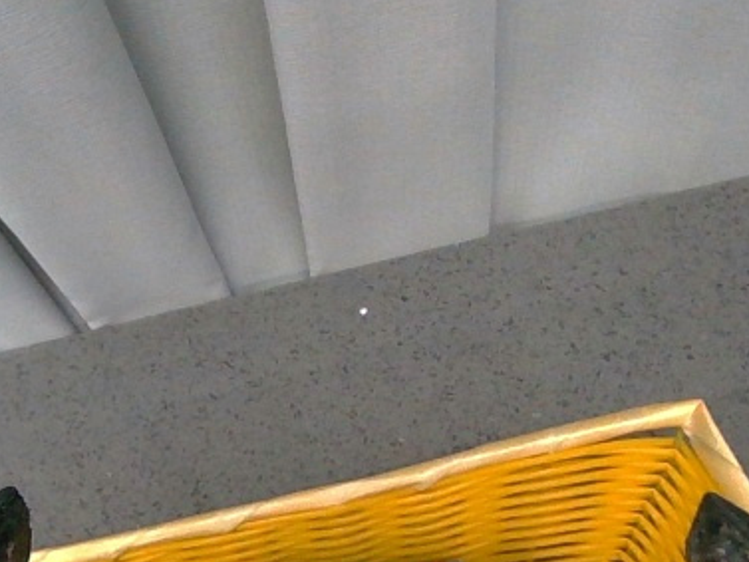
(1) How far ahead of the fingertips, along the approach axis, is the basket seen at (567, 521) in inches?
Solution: 6.2 inches
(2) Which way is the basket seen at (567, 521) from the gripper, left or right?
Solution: Right
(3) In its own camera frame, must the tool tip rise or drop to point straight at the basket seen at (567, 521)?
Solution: Down
